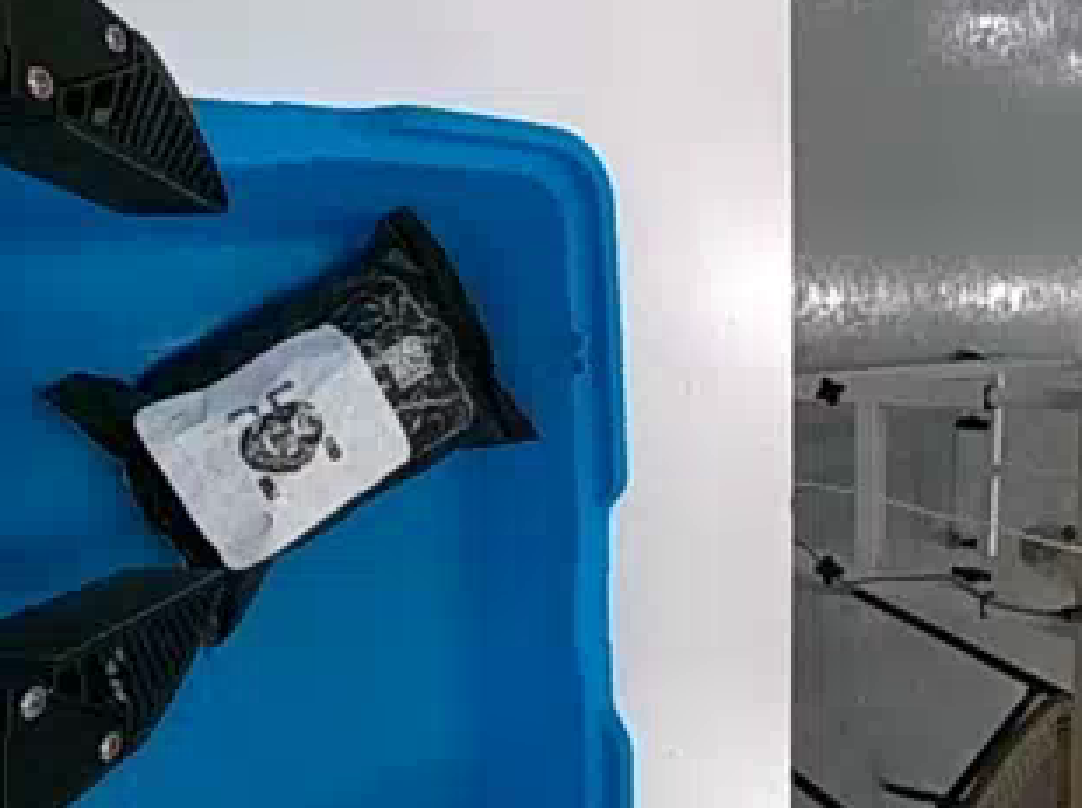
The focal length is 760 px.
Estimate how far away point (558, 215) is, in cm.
24.4
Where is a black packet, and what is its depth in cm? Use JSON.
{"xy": [390, 309], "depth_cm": 24.2}
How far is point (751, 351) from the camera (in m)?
0.39
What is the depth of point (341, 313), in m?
0.24
